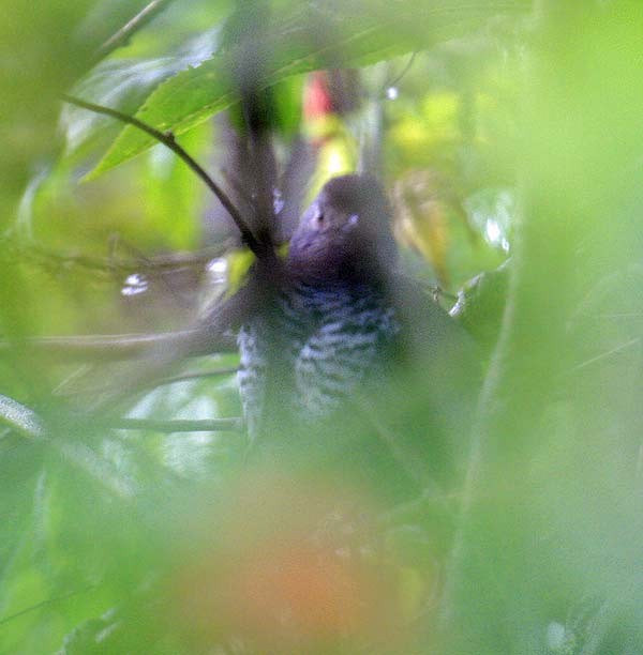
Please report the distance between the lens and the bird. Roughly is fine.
~752 mm
